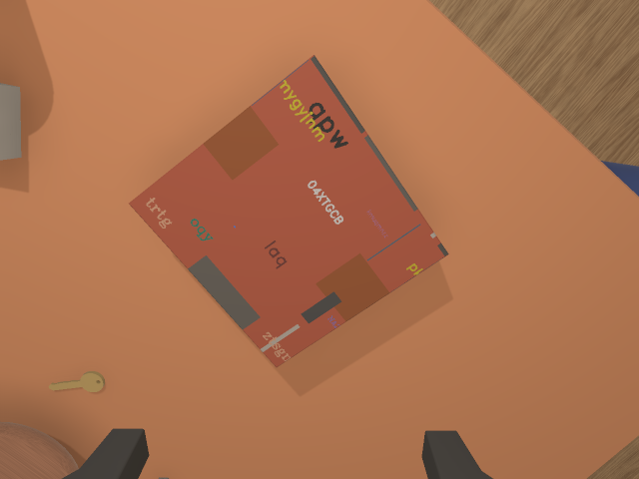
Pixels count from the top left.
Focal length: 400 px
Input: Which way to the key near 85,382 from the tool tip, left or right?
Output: Left.
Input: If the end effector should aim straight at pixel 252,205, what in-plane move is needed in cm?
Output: 3.8 cm left / 1.1 cm up.
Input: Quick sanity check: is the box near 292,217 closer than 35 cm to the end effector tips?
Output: Yes.
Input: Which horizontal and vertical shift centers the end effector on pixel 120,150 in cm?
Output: 14.9 cm left / 4.2 cm up.
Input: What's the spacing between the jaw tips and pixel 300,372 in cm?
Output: Roughly 28.7 cm.
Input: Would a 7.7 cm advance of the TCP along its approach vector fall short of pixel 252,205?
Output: Yes.
